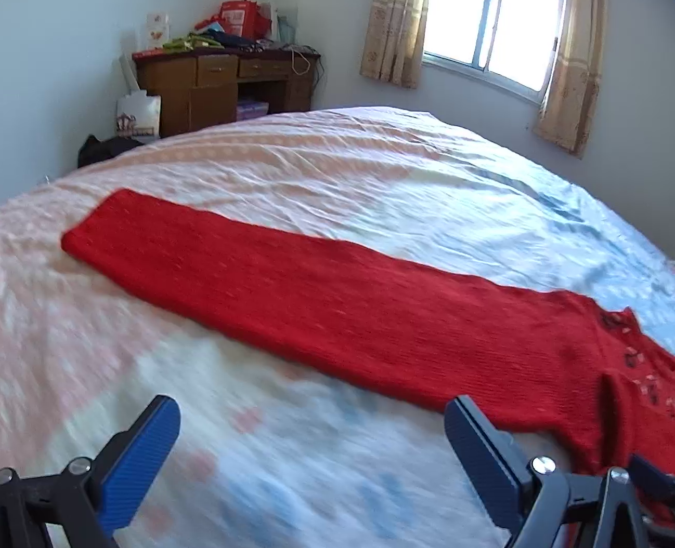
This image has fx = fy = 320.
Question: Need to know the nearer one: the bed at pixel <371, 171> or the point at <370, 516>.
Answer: It's the point at <370, 516>.

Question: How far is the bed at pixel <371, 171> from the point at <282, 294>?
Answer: About 25.6 cm, straight-line.

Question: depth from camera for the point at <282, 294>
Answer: Somewhere near 18.4 cm.

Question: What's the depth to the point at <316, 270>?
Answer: About 20.9 cm.

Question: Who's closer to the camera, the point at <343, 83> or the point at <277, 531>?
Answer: It's the point at <277, 531>.

